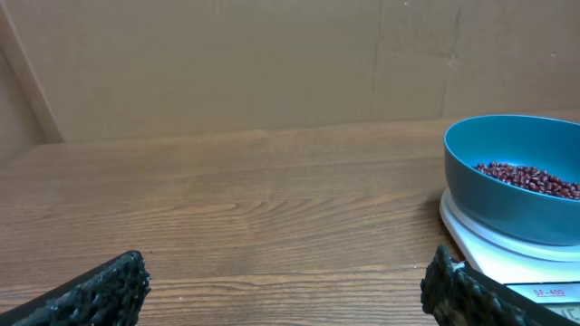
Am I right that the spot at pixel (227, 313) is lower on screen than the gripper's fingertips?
yes
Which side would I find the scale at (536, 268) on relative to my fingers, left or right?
right
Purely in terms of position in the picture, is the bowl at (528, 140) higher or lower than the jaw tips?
higher
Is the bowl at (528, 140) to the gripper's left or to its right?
right
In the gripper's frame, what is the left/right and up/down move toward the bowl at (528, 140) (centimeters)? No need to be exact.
right 28 centimeters; down 5 centimeters
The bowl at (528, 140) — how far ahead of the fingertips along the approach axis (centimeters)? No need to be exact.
25 centimeters
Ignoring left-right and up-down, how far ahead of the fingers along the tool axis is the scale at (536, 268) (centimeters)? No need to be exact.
12 centimeters
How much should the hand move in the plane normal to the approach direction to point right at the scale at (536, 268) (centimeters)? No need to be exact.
right 22 centimeters; down 13 centimeters
